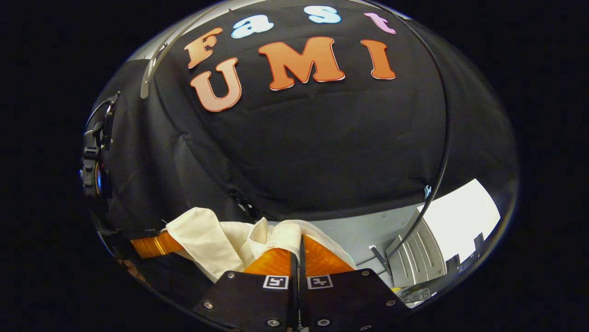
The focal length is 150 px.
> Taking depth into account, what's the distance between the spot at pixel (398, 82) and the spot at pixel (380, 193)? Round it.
About 90 centimetres
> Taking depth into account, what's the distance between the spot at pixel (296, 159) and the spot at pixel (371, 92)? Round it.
About 60 centimetres
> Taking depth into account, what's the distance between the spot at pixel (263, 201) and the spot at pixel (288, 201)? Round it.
About 19 centimetres
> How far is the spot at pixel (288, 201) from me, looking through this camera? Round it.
About 106 centimetres
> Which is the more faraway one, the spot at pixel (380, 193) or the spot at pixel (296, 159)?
The spot at pixel (380, 193)
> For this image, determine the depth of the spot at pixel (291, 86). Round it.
About 58 centimetres
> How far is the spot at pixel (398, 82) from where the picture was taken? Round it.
About 52 centimetres
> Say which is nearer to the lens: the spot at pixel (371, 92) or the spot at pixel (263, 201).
The spot at pixel (371, 92)
